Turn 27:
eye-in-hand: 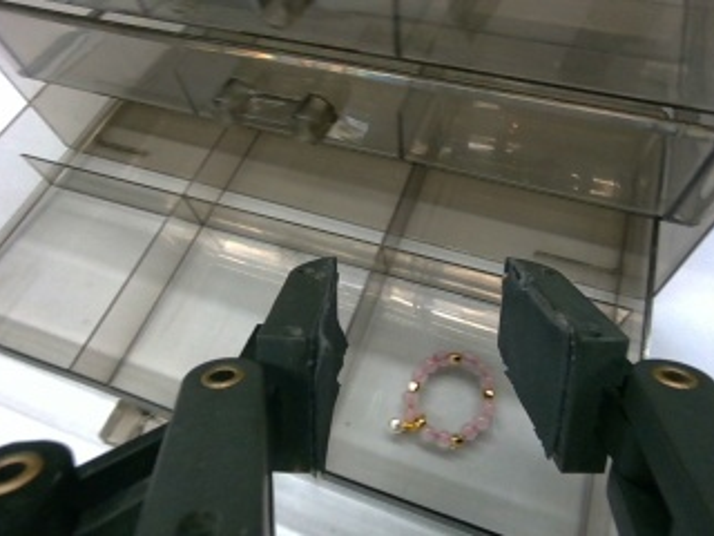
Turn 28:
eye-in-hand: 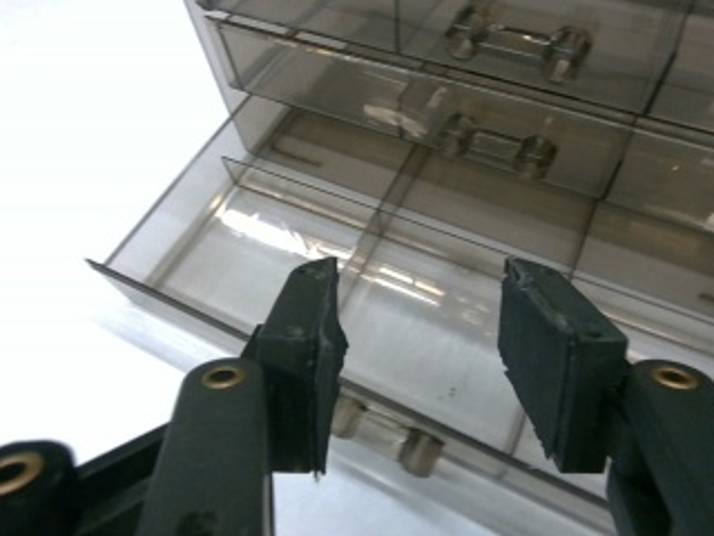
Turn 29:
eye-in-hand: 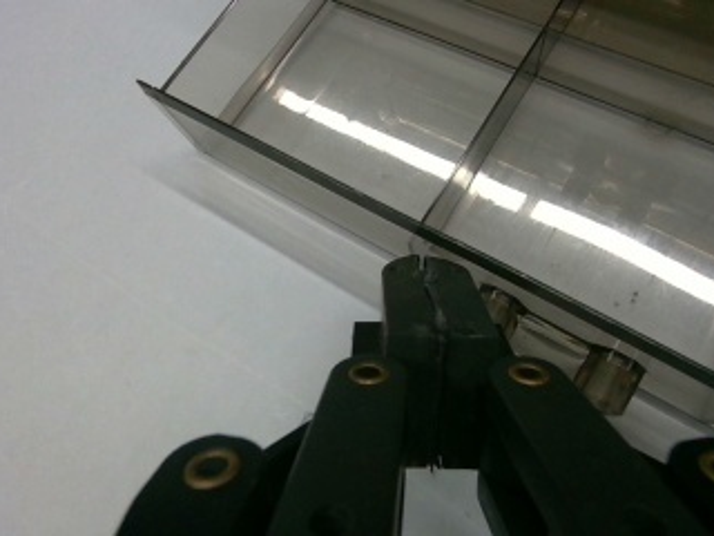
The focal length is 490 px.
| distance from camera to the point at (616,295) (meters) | 0.113 |
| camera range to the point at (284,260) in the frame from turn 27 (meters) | 0.173 |
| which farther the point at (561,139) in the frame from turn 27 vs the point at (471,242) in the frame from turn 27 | point at (471,242) in the frame from turn 27 |
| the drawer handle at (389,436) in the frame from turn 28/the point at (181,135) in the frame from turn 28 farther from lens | point at (181,135) in the frame from turn 28 |
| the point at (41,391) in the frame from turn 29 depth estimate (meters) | 0.131 |
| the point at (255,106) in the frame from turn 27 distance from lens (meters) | 0.138 |
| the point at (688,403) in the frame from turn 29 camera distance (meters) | 0.081 |
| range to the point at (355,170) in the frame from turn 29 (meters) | 0.138 |
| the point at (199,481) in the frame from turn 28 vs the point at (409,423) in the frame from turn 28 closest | point at (199,481) in the frame from turn 28 |
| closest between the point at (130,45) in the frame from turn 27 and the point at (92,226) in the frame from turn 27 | point at (130,45) in the frame from turn 27 |
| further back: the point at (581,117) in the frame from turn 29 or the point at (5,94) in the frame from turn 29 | point at (5,94) in the frame from turn 29 |
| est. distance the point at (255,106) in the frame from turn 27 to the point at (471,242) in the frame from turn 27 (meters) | 0.083 |
